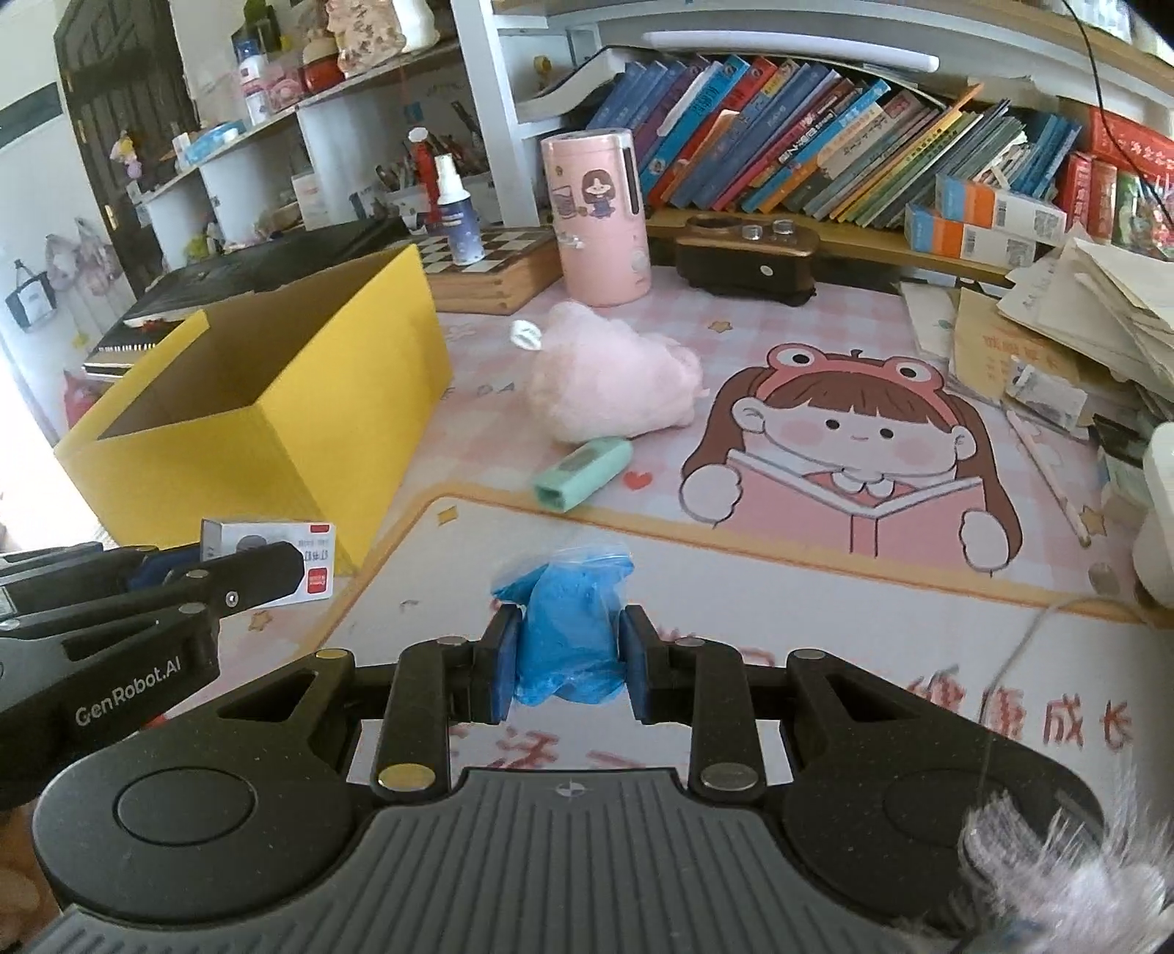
the pink cylindrical canister is the destination; in depth from the camera, the box at x=291, y=402 goes farther
For the box at x=291, y=402 to get to the pink plush toy, it must be dragged across the image to the right.
From the camera's view, relative to the pink cylindrical canister, the box at x=291, y=402 is on the left.
Vertical direction in the photo, the pink plush toy to the blue plastic packet: down.
Left/right direction to push the box at x=291, y=402 to the blue plastic packet: right.
Pushing the blue plastic packet to the pink plush toy moves it, in depth from the camera, farther
For the pink plush toy versus the pink cylindrical canister in the camera frame, the vertical direction is down.
Sliding the blue plastic packet over to the box at x=291, y=402 would move it in the image in this vertical direction: up.
